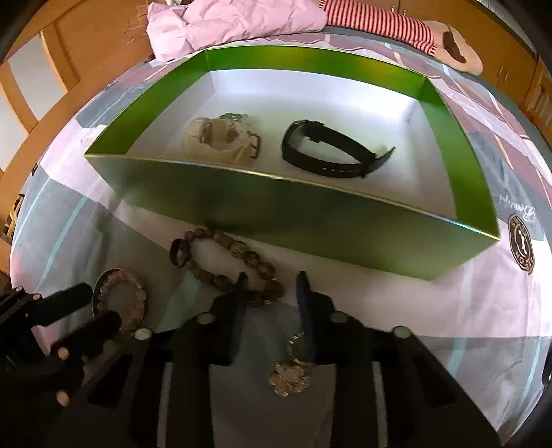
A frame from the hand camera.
Give me the depth of the point at (375, 92). Give it in inches. Number only. -> 7.5
i need the depth for the point at (157, 208)
Give it in inches. Number only. -> 6.0
Compare the depth of the point at (144, 129) and the point at (371, 264). Which is farther? -> point at (144, 129)
Is the camera more than 3 inches away from the point at (174, 366)? -> No
